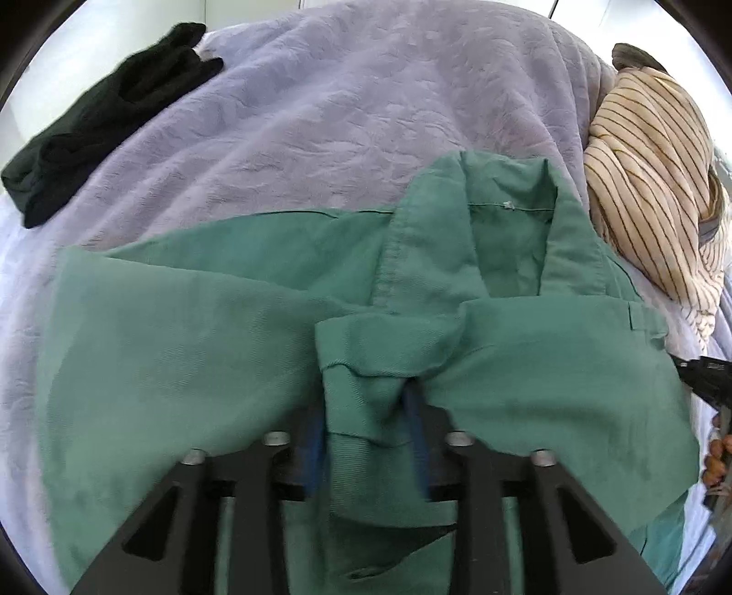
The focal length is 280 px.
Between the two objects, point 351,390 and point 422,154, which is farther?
point 422,154

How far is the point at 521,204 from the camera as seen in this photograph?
167 mm

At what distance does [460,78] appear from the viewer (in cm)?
22.4

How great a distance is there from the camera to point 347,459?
3.74 inches

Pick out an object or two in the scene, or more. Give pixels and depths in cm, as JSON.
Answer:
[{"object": "shirt", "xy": [183, 348], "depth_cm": 9.8}, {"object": "blanket", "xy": [320, 114], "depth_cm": 20.5}]

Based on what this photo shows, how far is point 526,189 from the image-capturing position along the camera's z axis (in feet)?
0.54

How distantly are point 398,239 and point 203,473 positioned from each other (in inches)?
5.04

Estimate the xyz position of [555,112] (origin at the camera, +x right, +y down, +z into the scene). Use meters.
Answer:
(0.205, -0.216, 0.194)

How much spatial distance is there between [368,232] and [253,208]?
0.239 ft

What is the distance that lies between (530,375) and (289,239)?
131mm

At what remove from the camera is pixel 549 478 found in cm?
5.8

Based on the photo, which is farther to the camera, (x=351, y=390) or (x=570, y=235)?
(x=570, y=235)

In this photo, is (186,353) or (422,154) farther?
(422,154)

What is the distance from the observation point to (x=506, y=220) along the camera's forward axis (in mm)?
162

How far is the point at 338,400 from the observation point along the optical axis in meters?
0.10

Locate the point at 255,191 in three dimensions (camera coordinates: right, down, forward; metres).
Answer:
(-0.071, -0.077, 0.158)

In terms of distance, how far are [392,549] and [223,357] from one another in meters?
0.11

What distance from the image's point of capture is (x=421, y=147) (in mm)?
203
